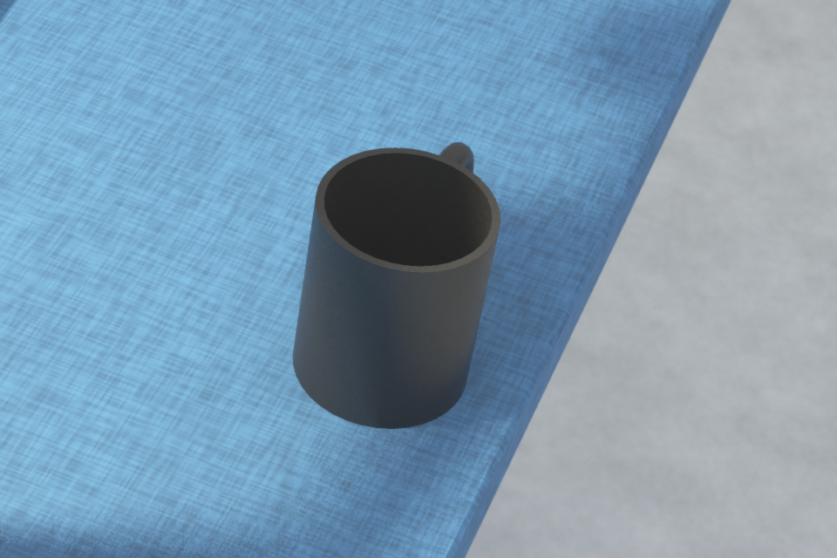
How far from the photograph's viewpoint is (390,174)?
0.892 metres

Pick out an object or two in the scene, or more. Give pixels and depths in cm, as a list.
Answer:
- mug [389, 313]: 85.4 cm

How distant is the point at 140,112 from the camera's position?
1003mm

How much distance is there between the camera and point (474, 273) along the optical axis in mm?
855

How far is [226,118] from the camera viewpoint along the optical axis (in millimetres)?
1008

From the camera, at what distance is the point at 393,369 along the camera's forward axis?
87.2cm

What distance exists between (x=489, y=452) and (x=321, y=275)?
9.2 cm

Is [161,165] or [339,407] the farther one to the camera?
[161,165]

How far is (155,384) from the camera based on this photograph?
893 millimetres

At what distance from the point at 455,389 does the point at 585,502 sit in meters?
0.841

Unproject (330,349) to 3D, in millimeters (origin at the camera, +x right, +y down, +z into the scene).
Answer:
(-31, 25, 876)

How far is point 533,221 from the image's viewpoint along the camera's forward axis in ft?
3.239

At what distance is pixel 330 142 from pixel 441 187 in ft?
0.406

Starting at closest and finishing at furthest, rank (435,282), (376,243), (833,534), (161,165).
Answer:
(435,282) < (376,243) < (161,165) < (833,534)

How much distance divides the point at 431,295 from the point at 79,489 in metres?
0.138

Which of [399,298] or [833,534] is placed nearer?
[399,298]

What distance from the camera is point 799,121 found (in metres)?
2.075

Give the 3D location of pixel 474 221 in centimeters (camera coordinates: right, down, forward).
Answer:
(2.0, -2.0, 88.7)
